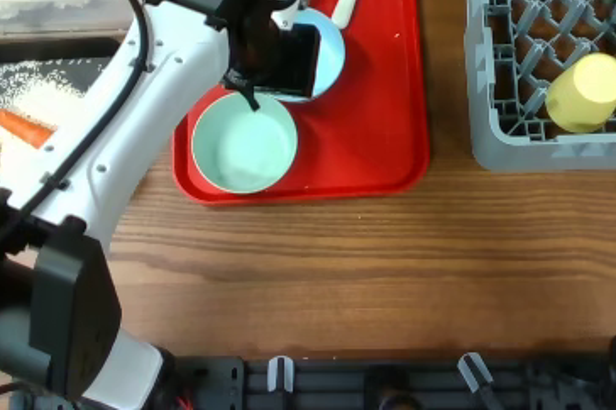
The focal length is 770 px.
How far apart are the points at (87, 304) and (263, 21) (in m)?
0.252
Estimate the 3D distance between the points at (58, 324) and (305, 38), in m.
0.369
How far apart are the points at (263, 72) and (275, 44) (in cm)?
2.9
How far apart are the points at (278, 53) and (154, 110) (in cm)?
22.0
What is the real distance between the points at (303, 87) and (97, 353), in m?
0.314
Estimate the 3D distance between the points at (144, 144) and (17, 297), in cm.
11.5
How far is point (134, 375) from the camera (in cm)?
64.2
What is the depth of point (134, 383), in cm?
64.7
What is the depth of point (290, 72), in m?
0.719
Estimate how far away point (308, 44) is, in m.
0.721
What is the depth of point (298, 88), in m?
0.714
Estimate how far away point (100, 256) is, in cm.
42.3
